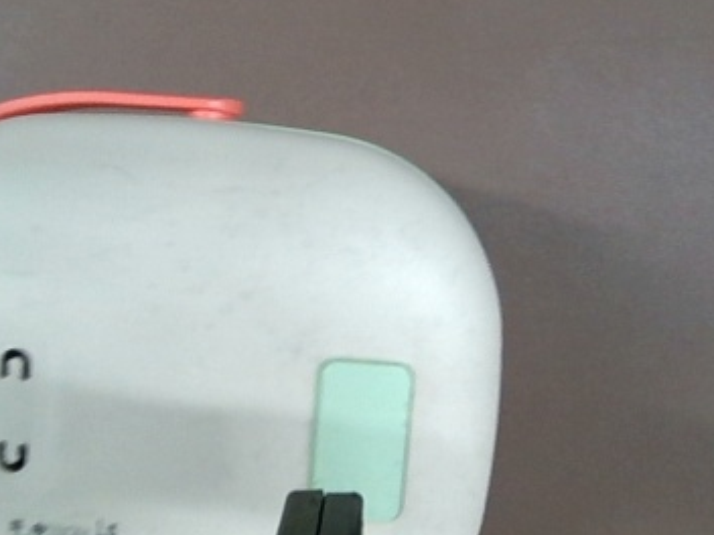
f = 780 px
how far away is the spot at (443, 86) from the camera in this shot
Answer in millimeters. 381 mm
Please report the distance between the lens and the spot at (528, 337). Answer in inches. 15.5 in
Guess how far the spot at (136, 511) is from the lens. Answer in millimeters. 216 mm
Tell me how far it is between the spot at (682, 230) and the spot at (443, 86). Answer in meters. 0.139 m
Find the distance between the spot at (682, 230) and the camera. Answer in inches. 15.1 in
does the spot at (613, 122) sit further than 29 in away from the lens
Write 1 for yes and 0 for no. 0
